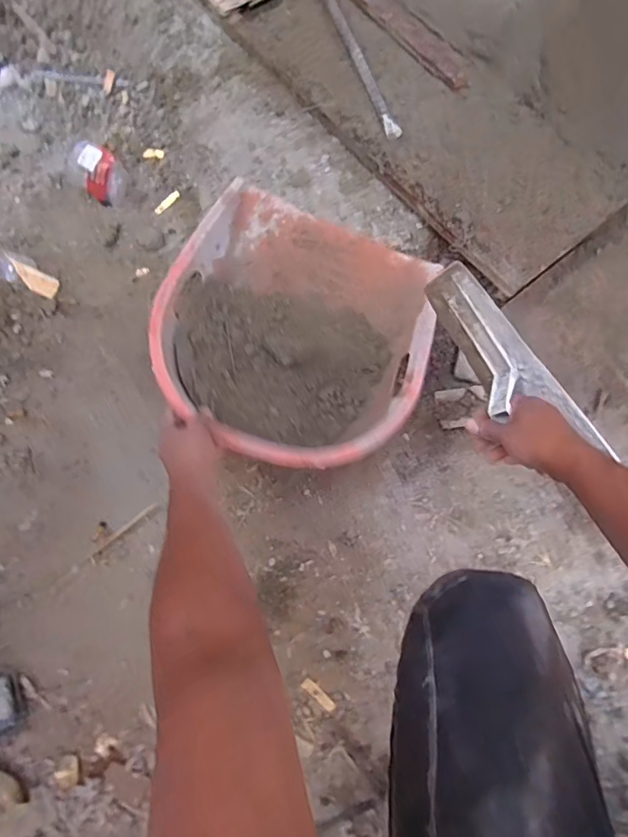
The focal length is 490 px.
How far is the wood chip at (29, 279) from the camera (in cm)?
87.1
